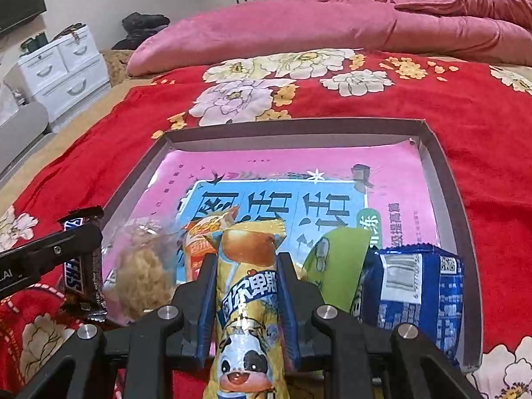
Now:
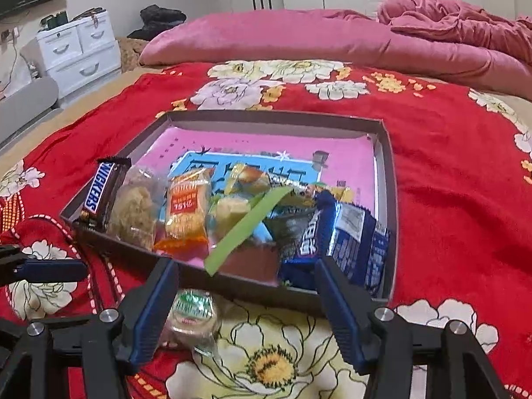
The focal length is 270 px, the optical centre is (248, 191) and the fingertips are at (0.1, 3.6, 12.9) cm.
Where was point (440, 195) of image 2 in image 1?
[501, 207]
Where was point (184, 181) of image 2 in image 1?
[203, 233]
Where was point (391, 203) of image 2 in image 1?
[460, 230]
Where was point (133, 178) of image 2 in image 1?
[134, 237]
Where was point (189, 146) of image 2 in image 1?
[198, 174]
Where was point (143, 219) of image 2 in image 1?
[157, 295]
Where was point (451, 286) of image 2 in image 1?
[524, 321]
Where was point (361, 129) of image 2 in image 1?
[401, 132]
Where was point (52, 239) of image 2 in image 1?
[54, 313]
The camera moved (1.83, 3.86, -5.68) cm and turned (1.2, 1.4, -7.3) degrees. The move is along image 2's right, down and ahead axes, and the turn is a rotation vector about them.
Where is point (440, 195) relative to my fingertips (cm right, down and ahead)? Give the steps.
In image 1: (501, 207)
Lens distortion: too large to triangulate
Depth by eye ≈ 20.6 cm
Right of the camera ≈ 17.9 cm
Down from the camera ≈ 0.3 cm
From the fingertips = (right, down, depth) - fingertips = (17.9, 0.3, 20.6) - (0.1, 3.6, 12.9) = (17.8, -3.3, 7.7) cm
Between the fingers? no
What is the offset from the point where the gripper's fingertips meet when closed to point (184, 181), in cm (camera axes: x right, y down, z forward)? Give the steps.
In image 1: (203, 233)
Lens distortion: small
Corrected for the turn = (203, 233) rotated by (-1.2, -1.4, 7.3) degrees = (191, 232)
Disparity in y = 232 - 181 = 51 px
Pixels from centre = 232 - 191 = 41 px
Depth = (focal length · move down - pixels from centre · move ahead) / disparity = (270 · 3.86 - 41 · (-5.68)) / 51 = (1042.2 - (-232.88)) / 51 = 1275.08 / 51 = 25.0 cm
Right of the camera ≈ -6.1 cm
Down from the camera ≈ -1.0 cm
From the fingertips = (right, down, depth) - fingertips = (-6.1, -1.0, 25.0) - (0.1, 3.6, 12.9) = (-6.2, -4.6, 12.1) cm
Between the fingers? no
